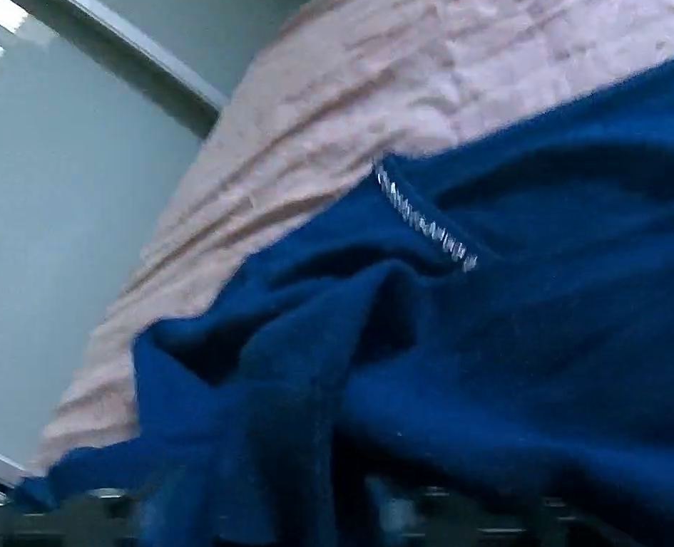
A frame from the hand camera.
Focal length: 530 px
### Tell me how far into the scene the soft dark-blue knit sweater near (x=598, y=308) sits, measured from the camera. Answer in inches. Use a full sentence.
The depth of the soft dark-blue knit sweater near (x=598, y=308) is 4.7 inches.

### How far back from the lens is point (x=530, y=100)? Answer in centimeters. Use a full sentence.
In camera coordinates, point (x=530, y=100) has a depth of 23.8 centimeters.

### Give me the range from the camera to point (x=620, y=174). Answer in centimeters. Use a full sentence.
The z-distance from the camera to point (x=620, y=174) is 14.6 centimeters.

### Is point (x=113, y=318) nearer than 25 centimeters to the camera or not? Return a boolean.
False

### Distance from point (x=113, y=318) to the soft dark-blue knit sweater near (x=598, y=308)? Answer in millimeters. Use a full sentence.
As the crow flies, the soft dark-blue knit sweater near (x=598, y=308) to point (x=113, y=318) is 467 millimeters.

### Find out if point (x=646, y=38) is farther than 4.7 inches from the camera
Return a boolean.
True

